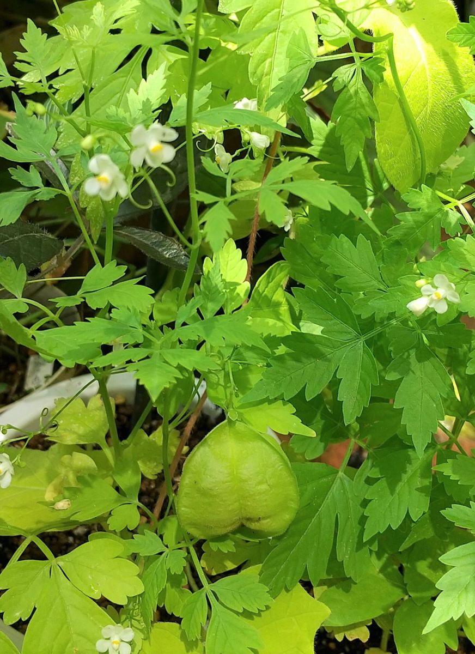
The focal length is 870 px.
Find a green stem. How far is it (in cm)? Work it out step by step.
Pixel: (109, 412)
Edge pixels: (97, 373), (117, 456)
Size in the image = sqrt((117 - 97)**2 + (456 - 373)**2) = 85 px
Physical size ~ 2.3 cm
Depth = focal length * physical size / size in the image = 870 * 2.3 / 85 = 23.5 cm
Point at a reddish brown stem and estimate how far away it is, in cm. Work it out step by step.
Pixel: (256, 210)
Edge pixels: (245, 280), (277, 131)
Size in the image = sqrt((277 - 245)**2 + (280 - 131)**2) = 152 px
Physical size ~ 4.3 cm
Depth = focal length * physical size / size in the image = 870 * 4.3 / 152 = 24.6 cm
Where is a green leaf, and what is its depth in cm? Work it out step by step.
Pixel: (317, 531)
Edge pixels: (275, 595), (343, 474)
Size in the image = sqrt((343 - 275)**2 + (595 - 474)**2) = 139 px
Physical size ~ 3.6 cm
Depth = focal length * physical size / size in the image = 870 * 3.6 / 139 = 22.5 cm
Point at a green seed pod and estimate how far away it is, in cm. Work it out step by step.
Pixel: (237, 484)
Edge pixels: (178, 491), (294, 478)
Size in the image = sqrt((294 - 178)**2 + (491 - 478)**2) = 117 px
Physical size ~ 2.8 cm
Depth = focal length * physical size / size in the image = 870 * 2.8 / 117 = 20.8 cm
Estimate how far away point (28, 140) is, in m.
0.20
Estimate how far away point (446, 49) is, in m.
0.23
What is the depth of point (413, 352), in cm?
20.6
